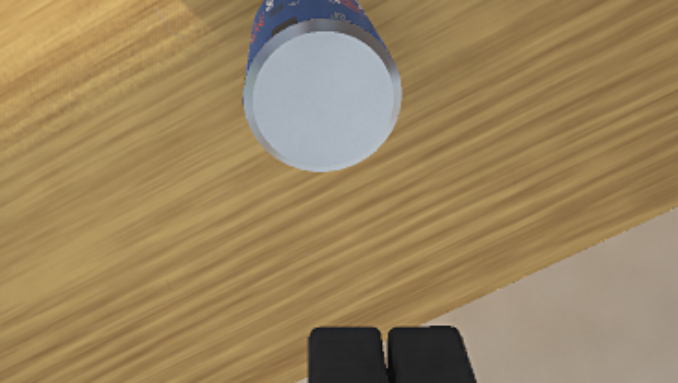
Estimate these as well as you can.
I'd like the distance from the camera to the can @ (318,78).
0.288 m.

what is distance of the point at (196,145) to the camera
0.424 m.

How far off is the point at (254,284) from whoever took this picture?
0.467 m.

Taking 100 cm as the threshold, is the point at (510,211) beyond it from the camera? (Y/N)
N.

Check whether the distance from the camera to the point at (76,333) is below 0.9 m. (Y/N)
Y.

